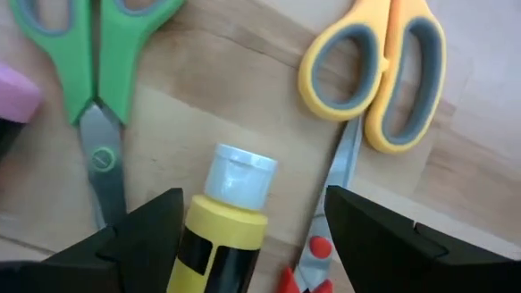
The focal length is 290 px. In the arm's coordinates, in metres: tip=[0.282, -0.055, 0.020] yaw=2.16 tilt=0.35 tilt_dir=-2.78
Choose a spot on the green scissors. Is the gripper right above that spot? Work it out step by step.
Green scissors: at (115, 73)
Going straight down, the gripper lands at: (257, 199)
Offset right in the picture ≈ -0.059 m
Offset up in the picture ≈ 0.052 m
Picture right, in the arm's axes = (cos(yaw), sin(yaw)) = (cos(2.16), sin(2.16)) = (-0.556, 0.831)
Picture up, in the arm's axes = (-sin(yaw), cos(yaw)) = (-0.831, -0.556)
Move = offset right * picture right + offset up * picture up = -0.059 * (-0.556, 0.831) + 0.052 * (-0.831, -0.556) = (-0.010, -0.078) m
New position = tip + move = (0.282, -0.055) + (-0.010, -0.078) = (0.272, -0.133) m
Distance to move = sqrt((-0.010)^2 + (-0.078)^2) = 0.079 m
Lined up (within 0.02 m)? 0.079 >= 0.02, so no
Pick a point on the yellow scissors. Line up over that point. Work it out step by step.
Yellow scissors: at (378, 75)
Going straight down, the gripper lands at: (257, 199)
Offset right in the picture ≈ 0.058 m
Offset up in the picture ≈ 0.055 m
Picture right, in the arm's axes = (cos(yaw), sin(yaw)) = (cos(2.16), sin(2.16)) = (-0.556, 0.831)
Picture up, in the arm's axes = (-sin(yaw), cos(yaw)) = (-0.831, -0.556)
Move = offset right * picture right + offset up * picture up = 0.058 * (-0.556, 0.831) + 0.055 * (-0.831, -0.556) = (-0.078, 0.018) m
New position = tip + move = (0.282, -0.055) + (-0.078, 0.018) = (0.204, -0.037) m
Distance to move = sqrt((-0.078)^2 + 0.018^2) = 0.080 m
Lined up before the move (within 0.02 m)? 0.080 >= 0.02, so no
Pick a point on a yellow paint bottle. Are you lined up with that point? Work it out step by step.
Yellow paint bottle: at (222, 240)
Going straight down, the gripper lands at: (257, 199)
Offset right in the picture ≈ -0.015 m
Offset up in the picture ≈ -0.015 m
Picture right, in the arm's axes = (cos(yaw), sin(yaw)) = (cos(2.16), sin(2.16)) = (-0.556, 0.831)
Picture up, in the arm's axes = (-sin(yaw), cos(yaw)) = (-0.831, -0.556)
Move = offset right * picture right + offset up * picture up = -0.015 * (-0.556, 0.831) + (-0.015) * (-0.831, -0.556) = (0.021, -0.004) m
New position = tip + move = (0.282, -0.055) + (0.021, -0.004) = (0.303, -0.059) m
Distance to move = sqrt(0.021^2 + (-0.004)^2) = 0.021 m
Lined up (within 0.02 m)? 0.021 >= 0.02, so no
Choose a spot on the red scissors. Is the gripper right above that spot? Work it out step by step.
Red scissors: at (302, 280)
Going straight down, the gripper lands at: (257, 199)
Offset right in the picture ≈ 0.027 m
Offset up in the picture ≈ -0.046 m
Picture right, in the arm's axes = (cos(yaw), sin(yaw)) = (cos(2.16), sin(2.16)) = (-0.556, 0.831)
Picture up, in the arm's axes = (-sin(yaw), cos(yaw)) = (-0.831, -0.556)
Move = offset right * picture right + offset up * picture up = 0.027 * (-0.556, 0.831) + (-0.046) * (-0.831, -0.556) = (0.023, 0.048) m
New position = tip + move = (0.282, -0.055) + (0.023, 0.048) = (0.305, -0.007) m
Distance to move = sqrt(0.023^2 + 0.048^2) = 0.053 m
Lined up (within 0.02 m)? 0.053 >= 0.02, so no
